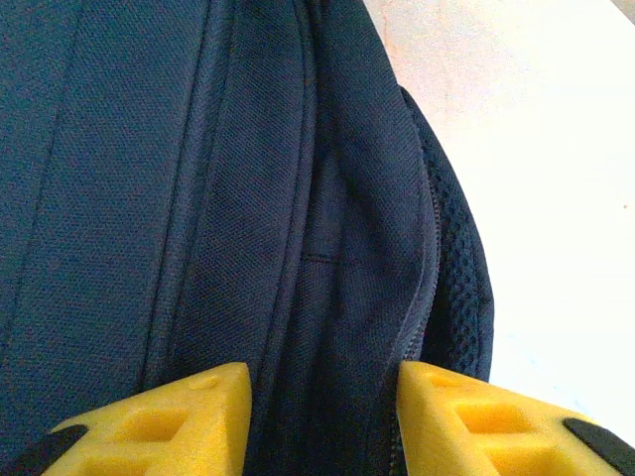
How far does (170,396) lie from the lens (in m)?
0.074

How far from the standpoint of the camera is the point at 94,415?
0.068m

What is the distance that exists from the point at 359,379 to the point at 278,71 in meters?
0.089

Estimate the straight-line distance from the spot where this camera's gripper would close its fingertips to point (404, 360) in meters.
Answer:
0.020

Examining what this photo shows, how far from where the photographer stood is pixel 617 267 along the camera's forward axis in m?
0.267

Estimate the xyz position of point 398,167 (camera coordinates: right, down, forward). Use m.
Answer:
(0.022, -0.019, 0.105)

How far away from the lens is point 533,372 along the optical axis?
0.216m

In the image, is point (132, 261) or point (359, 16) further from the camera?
point (359, 16)

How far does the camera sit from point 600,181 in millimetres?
279

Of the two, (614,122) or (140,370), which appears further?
(614,122)

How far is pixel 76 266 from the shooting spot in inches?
3.42

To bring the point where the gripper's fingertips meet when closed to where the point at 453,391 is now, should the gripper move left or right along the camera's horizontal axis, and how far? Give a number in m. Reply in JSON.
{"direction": "right", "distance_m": 0.024}

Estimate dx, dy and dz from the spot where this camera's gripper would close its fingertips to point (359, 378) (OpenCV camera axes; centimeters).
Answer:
(0.9, 0.0, 0.4)

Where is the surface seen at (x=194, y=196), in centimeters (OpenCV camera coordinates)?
(-3.0, -1.0, 9.7)

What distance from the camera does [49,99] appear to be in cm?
9.0

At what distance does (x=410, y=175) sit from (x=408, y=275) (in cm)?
2.6

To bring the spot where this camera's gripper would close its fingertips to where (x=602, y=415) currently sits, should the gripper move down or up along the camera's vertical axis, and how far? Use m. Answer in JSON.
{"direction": "down", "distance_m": 0.072}

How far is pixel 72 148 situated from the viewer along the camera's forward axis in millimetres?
90

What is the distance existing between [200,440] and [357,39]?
111 mm

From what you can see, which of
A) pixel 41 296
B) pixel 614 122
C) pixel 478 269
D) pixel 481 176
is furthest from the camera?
pixel 614 122

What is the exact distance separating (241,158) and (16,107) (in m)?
0.052

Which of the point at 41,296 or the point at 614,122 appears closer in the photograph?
the point at 41,296

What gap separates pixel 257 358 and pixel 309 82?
8.2 centimetres

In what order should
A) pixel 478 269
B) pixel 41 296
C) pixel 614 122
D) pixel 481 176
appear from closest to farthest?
pixel 41 296, pixel 478 269, pixel 481 176, pixel 614 122

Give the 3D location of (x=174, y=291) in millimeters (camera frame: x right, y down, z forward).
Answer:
(-34, 13, 92)

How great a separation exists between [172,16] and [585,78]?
0.322 m

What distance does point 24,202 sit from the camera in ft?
0.282
